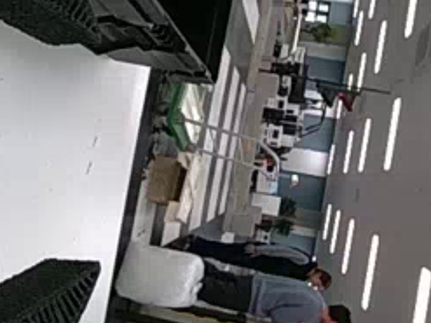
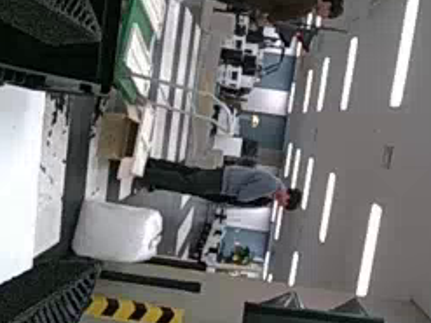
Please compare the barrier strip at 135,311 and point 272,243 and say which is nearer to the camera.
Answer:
barrier strip at 135,311
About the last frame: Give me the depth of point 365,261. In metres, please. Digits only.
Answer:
4.43
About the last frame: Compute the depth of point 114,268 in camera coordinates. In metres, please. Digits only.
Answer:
2.95
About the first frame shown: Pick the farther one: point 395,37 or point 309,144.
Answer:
point 309,144
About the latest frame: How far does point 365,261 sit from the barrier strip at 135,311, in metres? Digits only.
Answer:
2.95
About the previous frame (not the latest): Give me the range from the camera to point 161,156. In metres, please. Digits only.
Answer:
2.94
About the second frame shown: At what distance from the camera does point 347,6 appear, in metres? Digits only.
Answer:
7.24
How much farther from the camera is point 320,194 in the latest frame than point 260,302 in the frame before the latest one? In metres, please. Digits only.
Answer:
4.37
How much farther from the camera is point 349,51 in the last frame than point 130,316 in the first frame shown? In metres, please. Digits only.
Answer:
4.06
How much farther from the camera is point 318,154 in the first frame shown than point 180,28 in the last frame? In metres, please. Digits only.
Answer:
6.99
